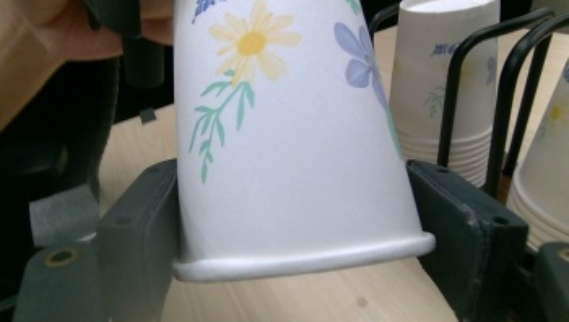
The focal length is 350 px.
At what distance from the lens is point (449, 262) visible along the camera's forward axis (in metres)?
0.08

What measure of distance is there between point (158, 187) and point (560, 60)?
492mm

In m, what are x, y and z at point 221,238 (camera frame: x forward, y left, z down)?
(0.066, 0.012, 0.015)

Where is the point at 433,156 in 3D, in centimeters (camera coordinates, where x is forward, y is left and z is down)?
(23.6, -9.7, -0.3)

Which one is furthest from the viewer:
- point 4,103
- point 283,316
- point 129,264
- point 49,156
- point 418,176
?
point 49,156

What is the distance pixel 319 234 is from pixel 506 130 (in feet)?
0.49

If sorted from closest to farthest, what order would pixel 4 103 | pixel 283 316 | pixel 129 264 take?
pixel 129 264
pixel 283 316
pixel 4 103

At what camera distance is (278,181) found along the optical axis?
2.57 inches

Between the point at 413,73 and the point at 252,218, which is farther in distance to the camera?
the point at 413,73

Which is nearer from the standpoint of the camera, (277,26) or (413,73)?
(277,26)

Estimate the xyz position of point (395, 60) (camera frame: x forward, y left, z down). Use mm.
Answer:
(231, -71, -64)

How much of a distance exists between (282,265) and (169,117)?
1.474 feet

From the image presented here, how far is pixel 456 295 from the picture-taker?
0.241ft

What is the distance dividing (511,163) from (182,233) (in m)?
0.26

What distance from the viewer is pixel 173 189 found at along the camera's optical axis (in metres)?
0.08

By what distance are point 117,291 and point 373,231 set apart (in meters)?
0.05

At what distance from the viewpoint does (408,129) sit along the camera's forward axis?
0.782 feet

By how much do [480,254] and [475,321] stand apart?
1.5 centimetres

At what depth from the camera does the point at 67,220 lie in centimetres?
131.4

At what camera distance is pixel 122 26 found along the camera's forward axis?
0.293 ft

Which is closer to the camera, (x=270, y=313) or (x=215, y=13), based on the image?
(x=215, y=13)

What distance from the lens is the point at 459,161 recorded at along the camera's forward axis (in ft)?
0.77

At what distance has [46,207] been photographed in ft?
4.65
